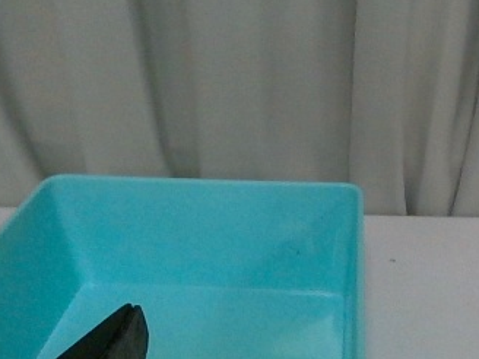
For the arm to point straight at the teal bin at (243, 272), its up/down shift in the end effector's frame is 229 millimeters down.
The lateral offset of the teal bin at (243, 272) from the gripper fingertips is 70 millimeters left.
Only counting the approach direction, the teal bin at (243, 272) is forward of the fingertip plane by 300 millimeters.
